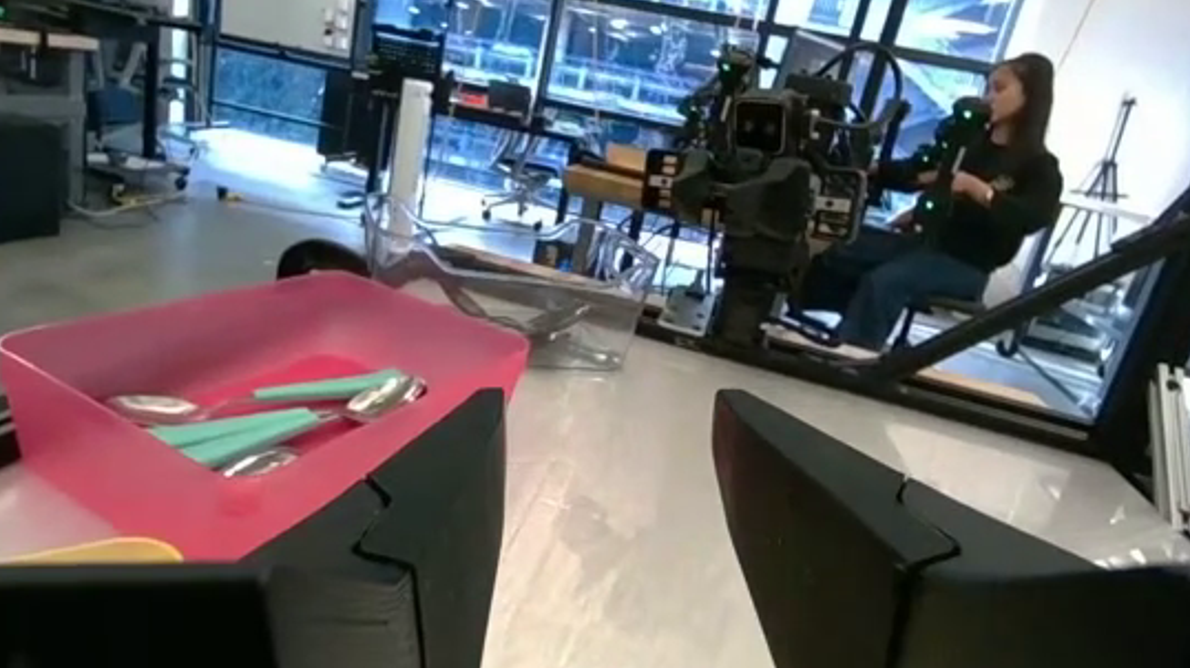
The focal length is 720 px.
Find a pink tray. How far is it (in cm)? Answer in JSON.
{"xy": [312, 326], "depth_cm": 55.1}
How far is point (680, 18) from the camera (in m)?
4.19
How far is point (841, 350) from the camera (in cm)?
78.1
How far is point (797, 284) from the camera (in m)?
0.74
